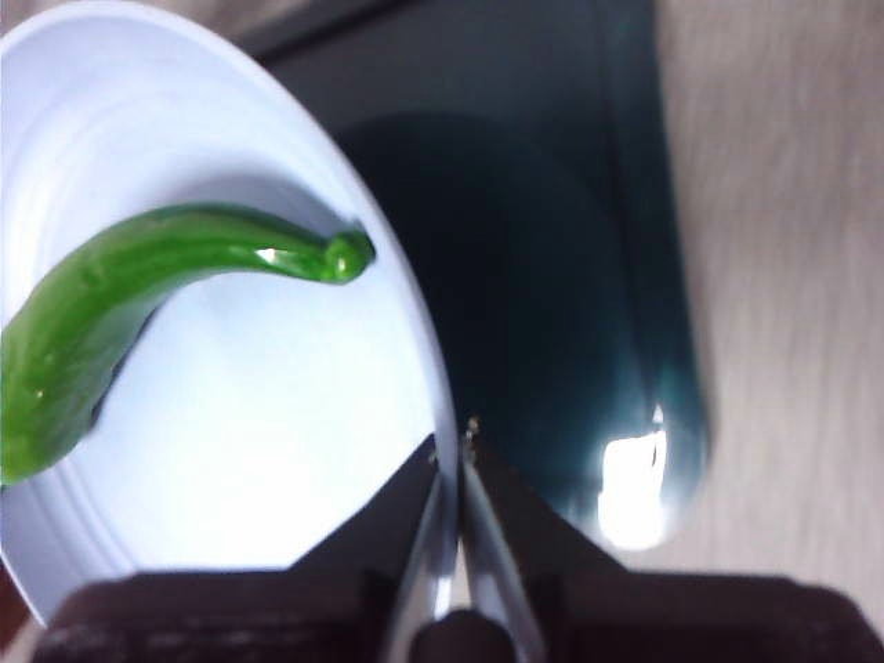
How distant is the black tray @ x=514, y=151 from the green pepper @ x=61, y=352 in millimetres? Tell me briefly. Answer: distance from the green pepper @ x=61, y=352 to the black tray @ x=514, y=151 is roughly 137 millimetres
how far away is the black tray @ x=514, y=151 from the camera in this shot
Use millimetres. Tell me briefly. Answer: The black tray @ x=514, y=151 lies at roughly 177 millimetres from the camera.
